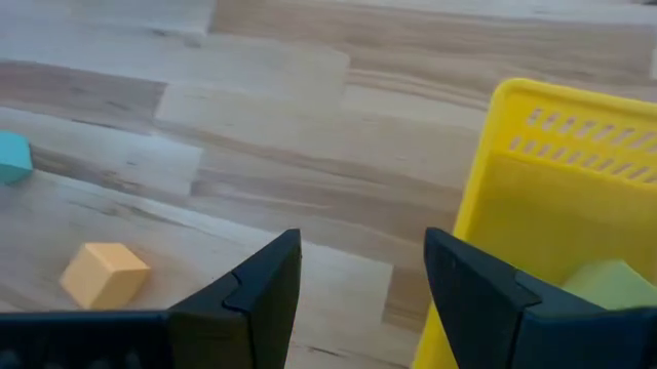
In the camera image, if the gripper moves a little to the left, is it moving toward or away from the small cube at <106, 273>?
toward
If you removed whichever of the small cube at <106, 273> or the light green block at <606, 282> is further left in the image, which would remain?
the light green block
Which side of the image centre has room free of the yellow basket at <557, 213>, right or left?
left
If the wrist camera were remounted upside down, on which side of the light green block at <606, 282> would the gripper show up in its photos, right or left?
right
